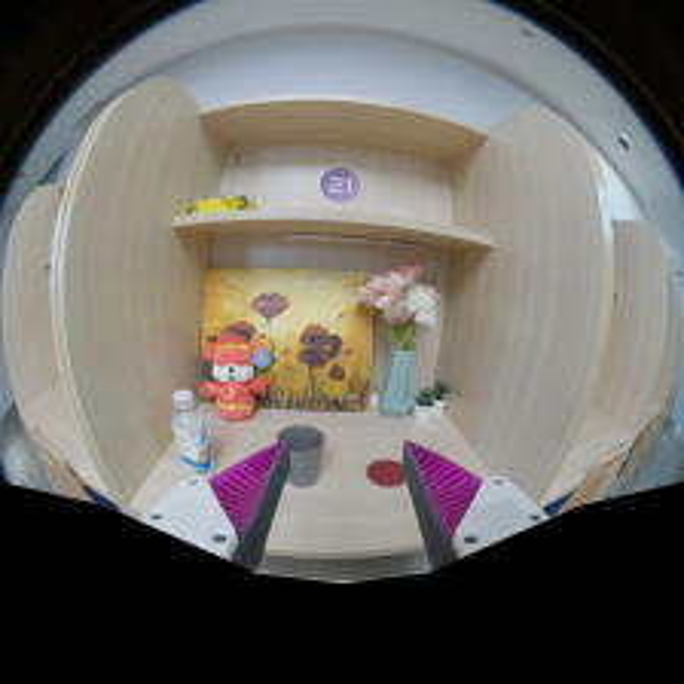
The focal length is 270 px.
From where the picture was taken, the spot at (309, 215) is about 49.3 centimetres away.
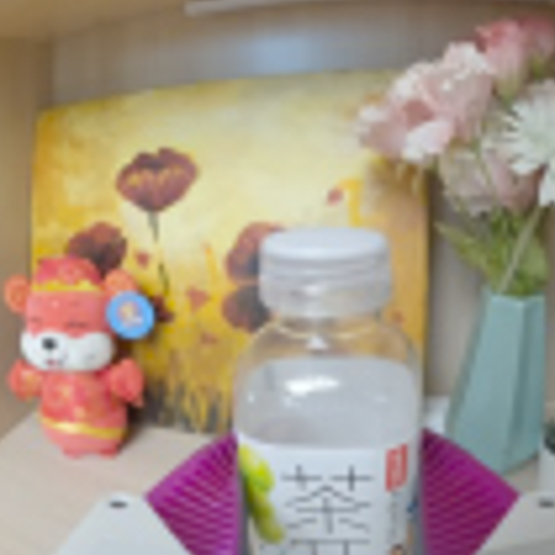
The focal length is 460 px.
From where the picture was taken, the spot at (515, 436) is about 36.8 centimetres away.
